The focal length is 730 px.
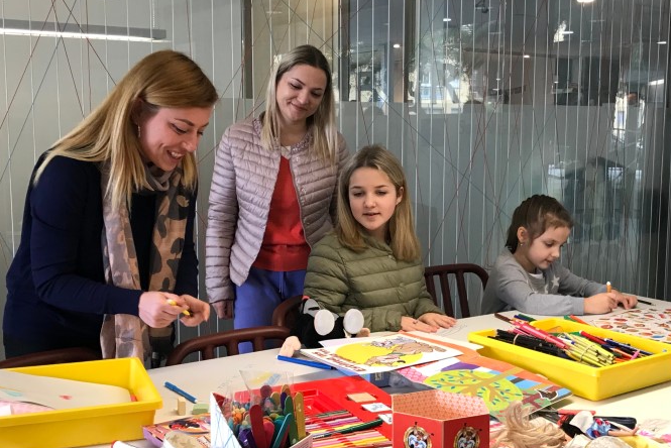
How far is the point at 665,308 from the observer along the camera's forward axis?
2.34 metres

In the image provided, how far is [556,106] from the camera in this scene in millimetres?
3759

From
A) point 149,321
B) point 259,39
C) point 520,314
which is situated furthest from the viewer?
point 259,39

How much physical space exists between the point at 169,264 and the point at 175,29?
1.16 m

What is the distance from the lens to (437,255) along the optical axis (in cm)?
347

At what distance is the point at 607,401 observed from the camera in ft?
4.60

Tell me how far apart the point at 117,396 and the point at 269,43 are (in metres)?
1.88

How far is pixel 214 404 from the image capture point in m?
1.00

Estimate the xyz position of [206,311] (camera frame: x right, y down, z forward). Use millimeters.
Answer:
(-280, 190, 1586)

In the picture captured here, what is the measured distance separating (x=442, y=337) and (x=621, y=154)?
271 cm

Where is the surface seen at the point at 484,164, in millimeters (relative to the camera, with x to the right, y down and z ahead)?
(731, -289, 3576)

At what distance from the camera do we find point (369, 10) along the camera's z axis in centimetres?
314

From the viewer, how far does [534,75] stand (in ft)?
12.0

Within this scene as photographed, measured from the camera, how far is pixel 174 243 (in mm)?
1855

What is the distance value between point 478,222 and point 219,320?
1.42 meters

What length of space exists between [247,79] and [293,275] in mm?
857

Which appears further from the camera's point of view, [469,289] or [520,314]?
[469,289]

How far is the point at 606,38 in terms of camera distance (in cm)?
392

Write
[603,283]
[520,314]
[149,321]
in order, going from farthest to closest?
[603,283] > [520,314] > [149,321]

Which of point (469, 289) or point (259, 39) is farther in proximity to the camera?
point (469, 289)

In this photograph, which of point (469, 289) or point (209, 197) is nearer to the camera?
point (209, 197)

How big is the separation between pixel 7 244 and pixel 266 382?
1696 millimetres

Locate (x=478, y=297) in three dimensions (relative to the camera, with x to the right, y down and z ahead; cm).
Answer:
(71, 37, 364)
